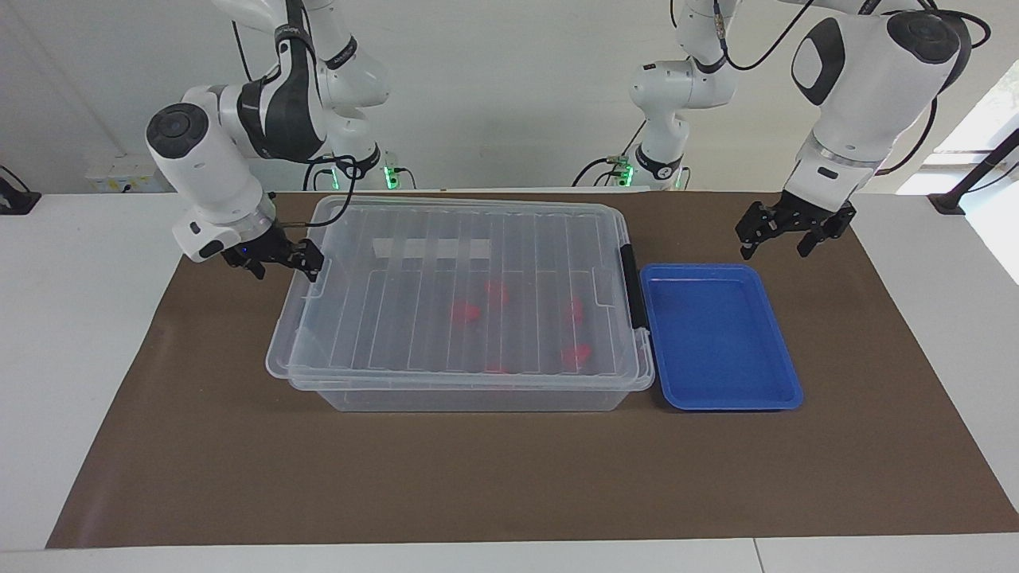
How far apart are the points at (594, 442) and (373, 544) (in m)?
0.403
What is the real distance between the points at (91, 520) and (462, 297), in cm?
69.5
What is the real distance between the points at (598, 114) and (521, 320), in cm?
124.4
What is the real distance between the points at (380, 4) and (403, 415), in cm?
123.2
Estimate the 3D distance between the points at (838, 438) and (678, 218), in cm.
57.3
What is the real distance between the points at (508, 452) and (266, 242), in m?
0.526
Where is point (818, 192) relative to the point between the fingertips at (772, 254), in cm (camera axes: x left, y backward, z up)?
5.2, 19.6, 5.8
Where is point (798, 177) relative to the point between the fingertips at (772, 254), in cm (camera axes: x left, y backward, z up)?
6.8, 18.4, 7.8
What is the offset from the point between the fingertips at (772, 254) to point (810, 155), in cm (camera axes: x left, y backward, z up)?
4.9, 17.6, 10.6
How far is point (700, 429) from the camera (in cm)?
89.7
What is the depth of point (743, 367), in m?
0.967
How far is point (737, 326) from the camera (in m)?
1.019
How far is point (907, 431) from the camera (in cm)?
90.7
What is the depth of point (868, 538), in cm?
79.8
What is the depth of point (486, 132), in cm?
184.8
